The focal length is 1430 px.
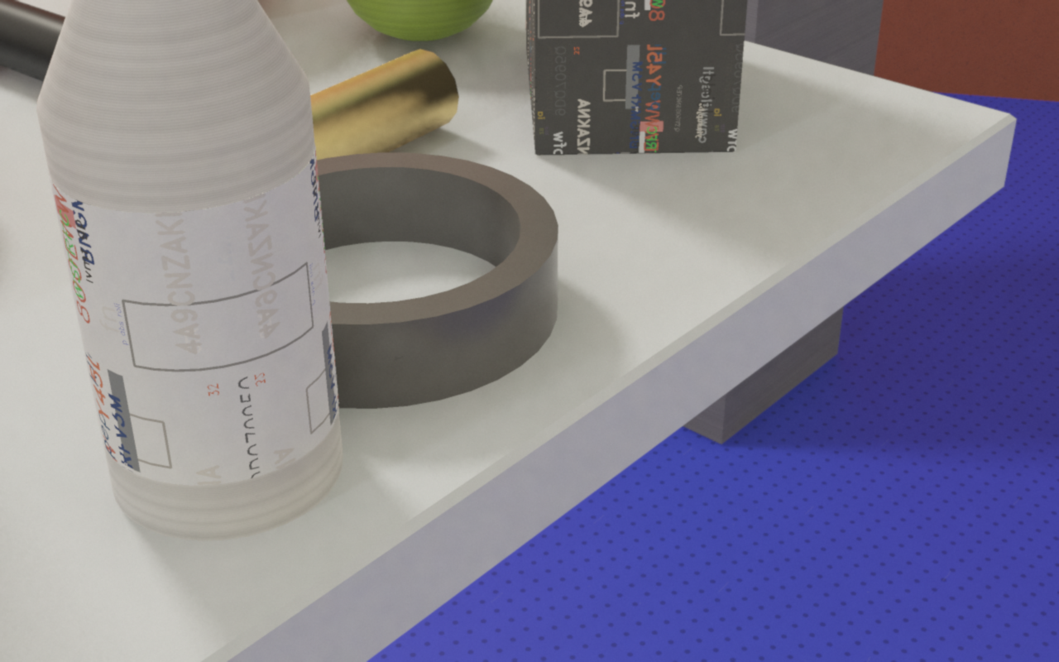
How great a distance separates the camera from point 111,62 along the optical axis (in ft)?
0.840

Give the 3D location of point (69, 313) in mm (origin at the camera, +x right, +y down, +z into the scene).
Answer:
(-124, -5, 385)

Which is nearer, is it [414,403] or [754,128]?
[414,403]

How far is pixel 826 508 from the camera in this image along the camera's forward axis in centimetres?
171.3

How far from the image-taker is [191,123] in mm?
258

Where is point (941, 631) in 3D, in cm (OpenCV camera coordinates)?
(44.3, 32.3, 153.5)

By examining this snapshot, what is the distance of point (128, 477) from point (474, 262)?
0.445 feet

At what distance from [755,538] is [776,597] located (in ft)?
0.330

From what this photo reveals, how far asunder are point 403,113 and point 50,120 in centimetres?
20.2

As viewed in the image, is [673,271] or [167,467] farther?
[673,271]

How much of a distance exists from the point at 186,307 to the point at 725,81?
236mm

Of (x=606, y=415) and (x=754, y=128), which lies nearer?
(x=606, y=415)

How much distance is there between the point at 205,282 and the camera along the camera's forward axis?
0.273 meters

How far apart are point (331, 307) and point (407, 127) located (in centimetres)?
13.6

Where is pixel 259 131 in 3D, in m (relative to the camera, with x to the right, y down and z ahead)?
(-0.050, -0.037, 0.264)

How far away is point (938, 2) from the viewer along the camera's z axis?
271.8cm

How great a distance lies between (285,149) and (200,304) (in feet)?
0.112

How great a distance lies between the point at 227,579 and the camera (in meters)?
0.295

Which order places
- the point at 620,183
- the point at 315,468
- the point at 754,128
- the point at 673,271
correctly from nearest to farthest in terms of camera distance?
the point at 315,468
the point at 673,271
the point at 620,183
the point at 754,128

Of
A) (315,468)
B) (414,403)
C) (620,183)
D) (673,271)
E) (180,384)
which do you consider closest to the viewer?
(180,384)

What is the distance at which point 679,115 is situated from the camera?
0.463m

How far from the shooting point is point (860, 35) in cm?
171.6

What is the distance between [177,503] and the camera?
0.985 ft
